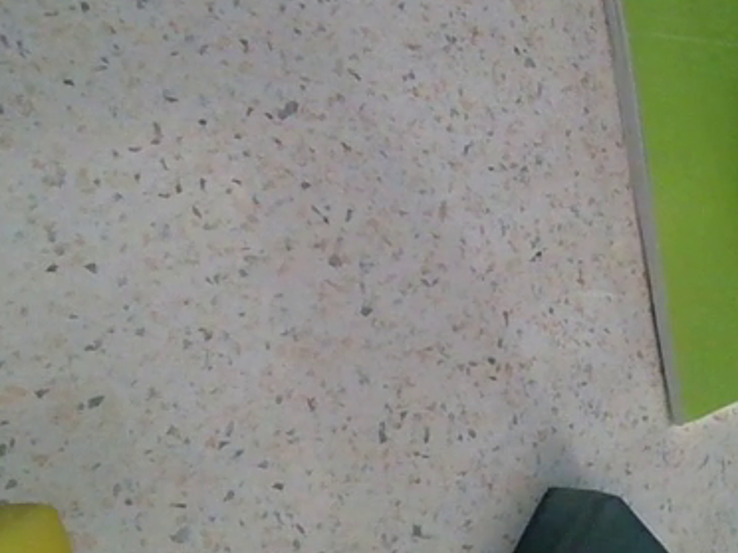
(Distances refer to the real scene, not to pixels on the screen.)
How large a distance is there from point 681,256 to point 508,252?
9.7 centimetres

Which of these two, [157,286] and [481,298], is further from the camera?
[481,298]

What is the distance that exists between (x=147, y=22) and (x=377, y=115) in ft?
0.230

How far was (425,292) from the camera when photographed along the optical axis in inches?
9.41

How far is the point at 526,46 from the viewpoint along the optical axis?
273mm

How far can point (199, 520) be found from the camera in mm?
195

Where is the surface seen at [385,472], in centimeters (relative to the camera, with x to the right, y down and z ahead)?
(0.5, 5.7, 22.6)

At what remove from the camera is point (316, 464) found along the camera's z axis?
0.214 meters

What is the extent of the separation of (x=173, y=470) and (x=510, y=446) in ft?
0.368

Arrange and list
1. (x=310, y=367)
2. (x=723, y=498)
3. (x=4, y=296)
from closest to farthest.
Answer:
(x=4, y=296), (x=310, y=367), (x=723, y=498)

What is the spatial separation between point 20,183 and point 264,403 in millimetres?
79

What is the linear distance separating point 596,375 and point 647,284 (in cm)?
4.9

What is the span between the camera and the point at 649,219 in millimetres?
302

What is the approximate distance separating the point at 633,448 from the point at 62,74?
0.753 feet

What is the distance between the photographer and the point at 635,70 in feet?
1.001

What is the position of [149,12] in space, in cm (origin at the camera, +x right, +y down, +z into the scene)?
(-5.5, -6.6, 19.9)

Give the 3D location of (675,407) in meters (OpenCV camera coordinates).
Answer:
(0.123, 0.053, 0.301)

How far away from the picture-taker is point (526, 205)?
0.873 feet

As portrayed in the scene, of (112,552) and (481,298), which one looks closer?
(112,552)

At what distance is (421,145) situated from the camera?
24.3 centimetres

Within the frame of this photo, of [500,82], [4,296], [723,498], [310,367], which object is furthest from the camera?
[723,498]

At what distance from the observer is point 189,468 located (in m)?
0.194

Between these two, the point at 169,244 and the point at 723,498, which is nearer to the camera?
the point at 169,244
